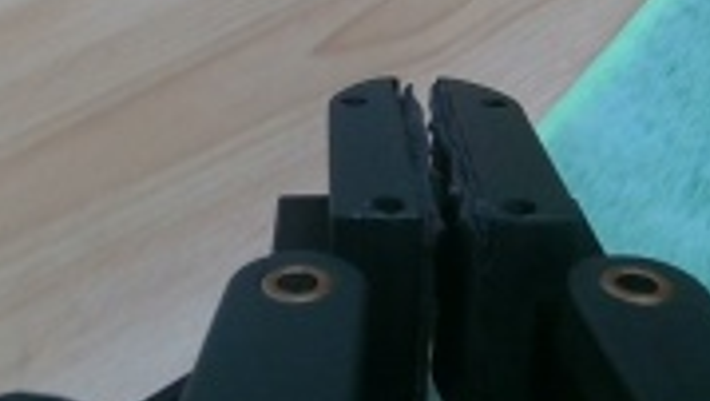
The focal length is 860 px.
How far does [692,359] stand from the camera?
6.8 cm

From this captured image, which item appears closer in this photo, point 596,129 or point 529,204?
point 529,204

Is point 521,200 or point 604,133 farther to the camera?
point 604,133

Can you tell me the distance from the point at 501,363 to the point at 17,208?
11.6 cm

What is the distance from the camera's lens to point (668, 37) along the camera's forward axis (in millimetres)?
192

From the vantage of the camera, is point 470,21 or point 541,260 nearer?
point 541,260

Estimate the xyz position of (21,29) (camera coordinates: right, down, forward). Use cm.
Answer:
(-7.3, -3.8, 18.7)

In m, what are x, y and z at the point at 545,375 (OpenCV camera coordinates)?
(0.019, 0.017, 0.087)

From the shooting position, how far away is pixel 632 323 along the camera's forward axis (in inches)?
2.85

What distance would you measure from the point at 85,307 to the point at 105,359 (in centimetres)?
1.1

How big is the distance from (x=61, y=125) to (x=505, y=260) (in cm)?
12.2

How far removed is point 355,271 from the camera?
0.259 ft

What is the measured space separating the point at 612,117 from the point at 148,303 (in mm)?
102

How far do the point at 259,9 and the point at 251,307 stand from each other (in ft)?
0.424

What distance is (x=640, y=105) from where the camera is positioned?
183 millimetres

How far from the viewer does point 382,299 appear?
0.086 meters

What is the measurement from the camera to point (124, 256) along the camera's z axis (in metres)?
0.165

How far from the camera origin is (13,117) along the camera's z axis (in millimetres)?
177

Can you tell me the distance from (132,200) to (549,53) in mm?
94

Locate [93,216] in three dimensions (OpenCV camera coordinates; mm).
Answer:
(-51, 3, 168)

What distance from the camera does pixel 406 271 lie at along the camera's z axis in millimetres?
86
